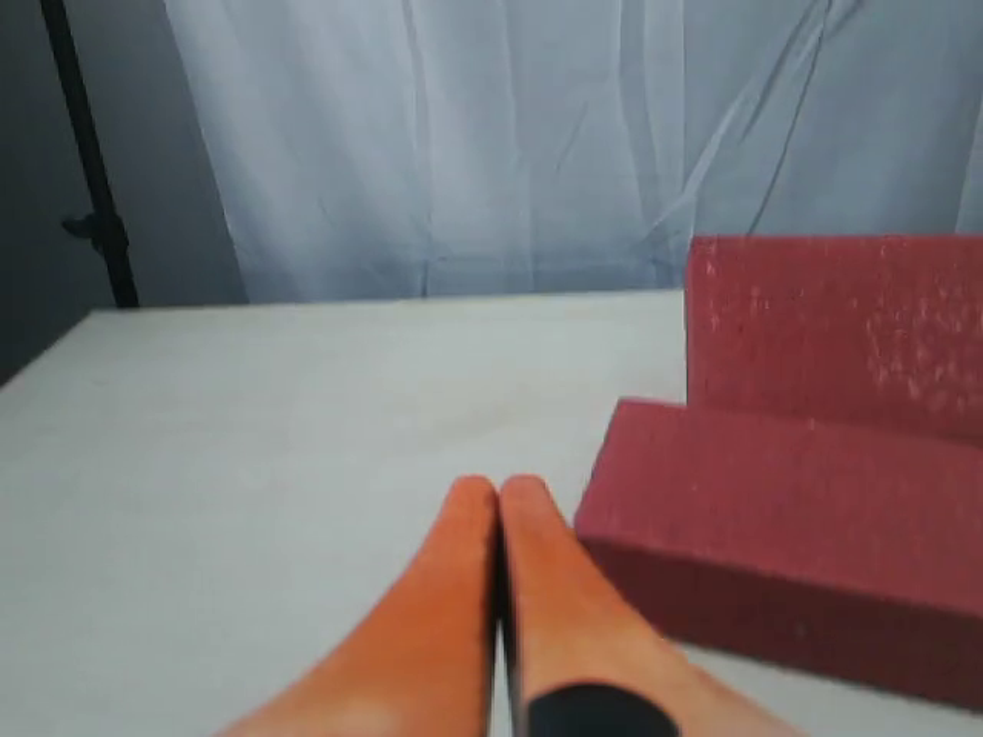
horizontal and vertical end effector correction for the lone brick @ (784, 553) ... right: 12.3 centimeters and down: 12.9 centimeters
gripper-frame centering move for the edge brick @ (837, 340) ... right: 20.0 centimeters and down: 8.6 centimeters
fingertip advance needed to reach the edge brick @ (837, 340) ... 31.1 centimeters
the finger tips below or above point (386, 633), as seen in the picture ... above
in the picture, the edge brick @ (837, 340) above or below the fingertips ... above
